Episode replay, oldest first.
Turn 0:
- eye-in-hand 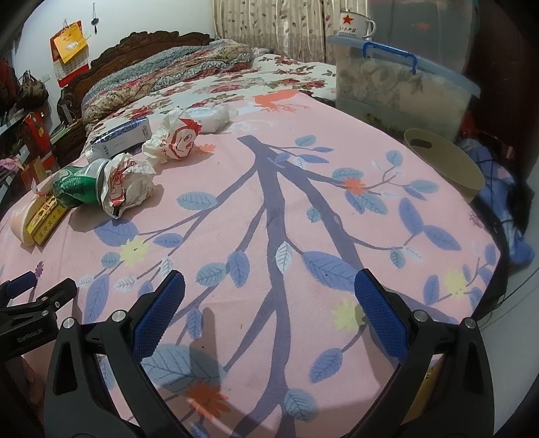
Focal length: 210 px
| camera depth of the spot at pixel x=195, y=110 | 0.311 meters. |
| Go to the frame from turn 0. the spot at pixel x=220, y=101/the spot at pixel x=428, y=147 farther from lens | The spot at pixel x=220, y=101. |
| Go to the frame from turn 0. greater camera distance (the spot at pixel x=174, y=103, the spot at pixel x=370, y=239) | The spot at pixel x=174, y=103. |
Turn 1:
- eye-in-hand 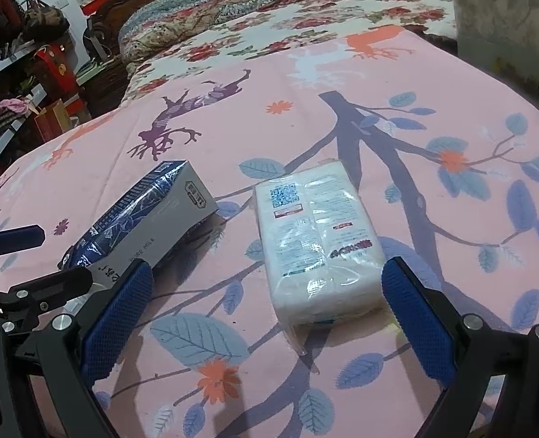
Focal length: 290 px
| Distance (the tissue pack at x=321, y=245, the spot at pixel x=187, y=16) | 1.601 meters. |
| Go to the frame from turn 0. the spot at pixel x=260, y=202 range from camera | 0.196 meters. |
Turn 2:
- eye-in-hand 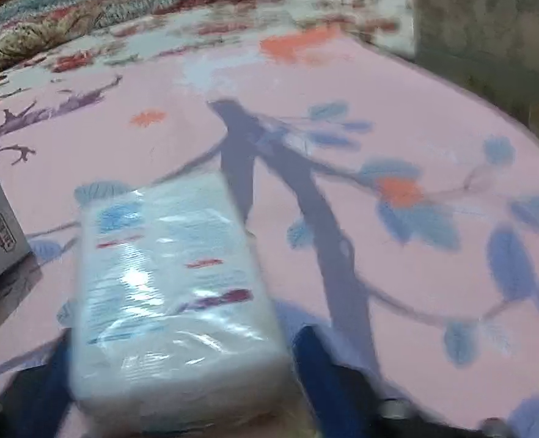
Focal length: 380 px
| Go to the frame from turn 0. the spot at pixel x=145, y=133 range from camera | 0.299 meters. |
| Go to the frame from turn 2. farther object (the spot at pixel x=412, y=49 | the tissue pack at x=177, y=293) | The spot at pixel x=412, y=49. |
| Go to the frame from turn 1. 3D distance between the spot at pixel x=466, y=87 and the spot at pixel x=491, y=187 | 0.168 meters. |
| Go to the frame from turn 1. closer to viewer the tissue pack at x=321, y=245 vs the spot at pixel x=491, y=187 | The tissue pack at x=321, y=245. |
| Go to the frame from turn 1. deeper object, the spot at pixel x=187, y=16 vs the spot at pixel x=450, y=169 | The spot at pixel x=187, y=16. |
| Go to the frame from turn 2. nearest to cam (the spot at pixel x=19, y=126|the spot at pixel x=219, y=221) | The spot at pixel x=219, y=221. |
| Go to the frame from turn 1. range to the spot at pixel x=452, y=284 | 0.144 meters. |
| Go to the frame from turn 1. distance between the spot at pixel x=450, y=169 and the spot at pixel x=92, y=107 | 2.189 meters. |
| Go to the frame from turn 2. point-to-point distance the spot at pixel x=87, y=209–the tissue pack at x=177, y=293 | 0.064 meters. |
